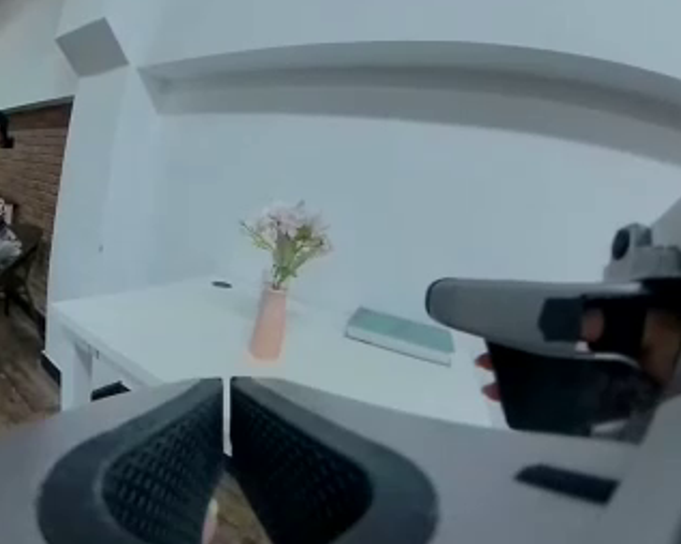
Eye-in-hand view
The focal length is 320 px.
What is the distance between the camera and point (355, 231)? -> Approximately 965 millimeters.
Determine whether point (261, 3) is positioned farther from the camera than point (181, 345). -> Yes.
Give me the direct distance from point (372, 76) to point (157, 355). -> Approximately 927 millimeters.
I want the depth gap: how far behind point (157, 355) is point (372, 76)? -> Approximately 410 millimeters.
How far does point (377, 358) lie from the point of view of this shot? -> Approximately 739 millimeters.
